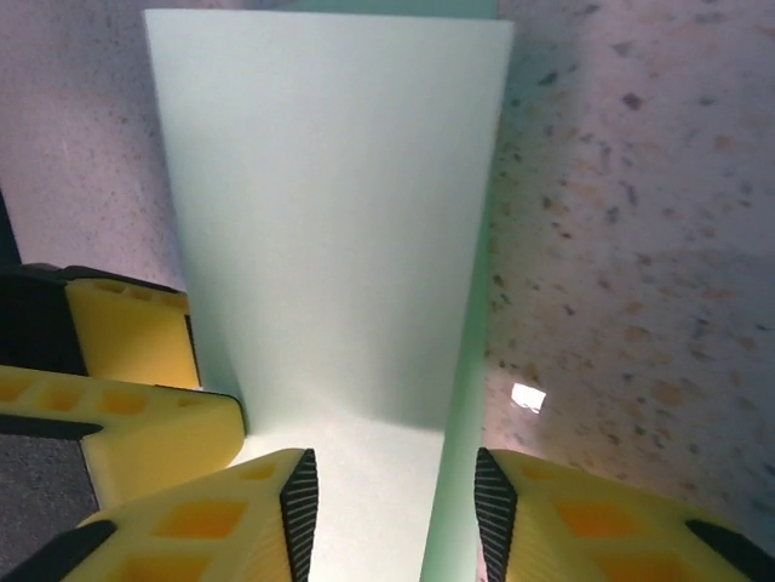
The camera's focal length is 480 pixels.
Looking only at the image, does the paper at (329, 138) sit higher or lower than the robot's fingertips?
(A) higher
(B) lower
(A)

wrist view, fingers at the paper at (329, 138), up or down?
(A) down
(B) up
(B)

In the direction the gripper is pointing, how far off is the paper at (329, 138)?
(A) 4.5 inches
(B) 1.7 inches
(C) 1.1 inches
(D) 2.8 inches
(C)

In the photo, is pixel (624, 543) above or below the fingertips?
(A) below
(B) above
(A)

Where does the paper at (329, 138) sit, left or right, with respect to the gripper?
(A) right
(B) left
(B)

